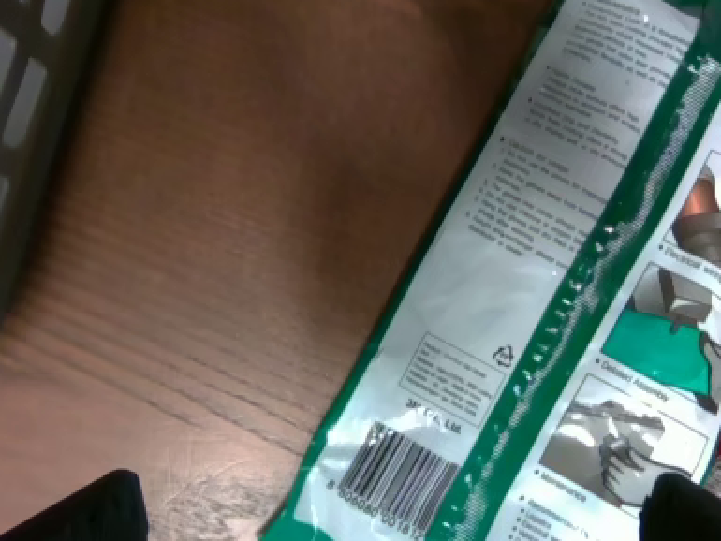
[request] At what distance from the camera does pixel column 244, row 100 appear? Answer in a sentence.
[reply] Pixel column 244, row 100 appears at a camera distance of 24.4 cm.
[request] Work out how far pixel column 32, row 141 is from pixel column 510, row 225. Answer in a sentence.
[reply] As the crow flies, pixel column 32, row 141 to pixel column 510, row 225 is 16.7 cm.
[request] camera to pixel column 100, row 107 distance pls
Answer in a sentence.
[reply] The range from the camera to pixel column 100, row 107 is 24.4 cm.
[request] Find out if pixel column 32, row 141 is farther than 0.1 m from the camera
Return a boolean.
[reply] True
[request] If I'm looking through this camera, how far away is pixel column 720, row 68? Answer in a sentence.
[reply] The distance between the lens and pixel column 720, row 68 is 22.7 cm.
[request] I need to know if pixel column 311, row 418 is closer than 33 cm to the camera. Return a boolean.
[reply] True
